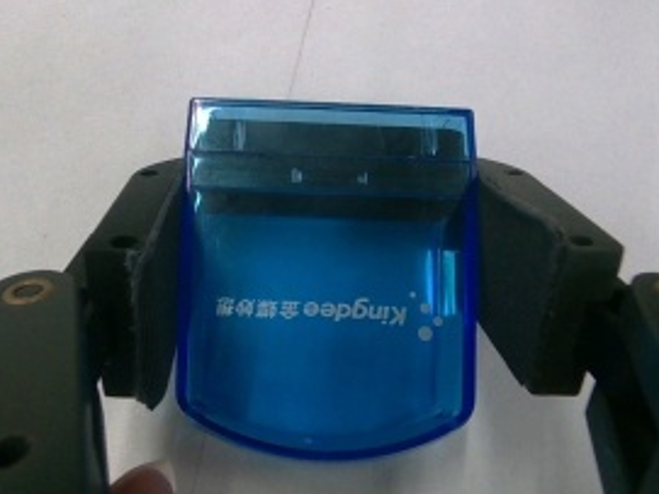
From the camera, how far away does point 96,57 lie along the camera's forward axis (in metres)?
0.116

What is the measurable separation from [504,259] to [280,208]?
0.036 m

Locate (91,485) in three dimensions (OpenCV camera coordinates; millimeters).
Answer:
(-21, 21, 44)

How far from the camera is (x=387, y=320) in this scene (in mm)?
79

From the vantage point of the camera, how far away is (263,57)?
11.9 centimetres

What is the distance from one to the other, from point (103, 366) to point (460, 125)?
0.225 ft

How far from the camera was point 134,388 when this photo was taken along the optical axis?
7.2cm

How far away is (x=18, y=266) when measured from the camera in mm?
104

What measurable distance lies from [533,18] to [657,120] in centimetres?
3.6

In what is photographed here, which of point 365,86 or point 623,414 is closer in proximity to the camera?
point 623,414

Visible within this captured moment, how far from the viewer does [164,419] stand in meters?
0.099

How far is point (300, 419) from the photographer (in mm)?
76

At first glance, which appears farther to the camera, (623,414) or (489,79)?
(489,79)

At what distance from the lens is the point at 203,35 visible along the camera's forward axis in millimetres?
119

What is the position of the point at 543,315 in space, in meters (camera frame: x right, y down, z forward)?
(0.030, 0.010, 0.076)

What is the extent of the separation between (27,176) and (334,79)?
0.070m
